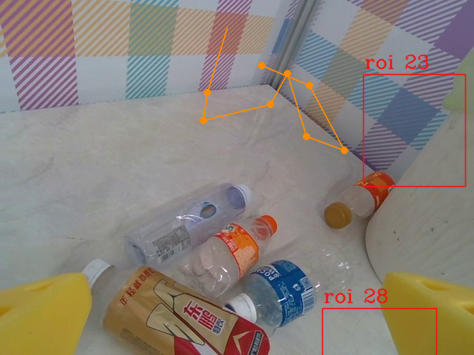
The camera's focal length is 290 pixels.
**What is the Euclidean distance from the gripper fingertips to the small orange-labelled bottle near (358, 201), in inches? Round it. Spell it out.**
Seventeen inches

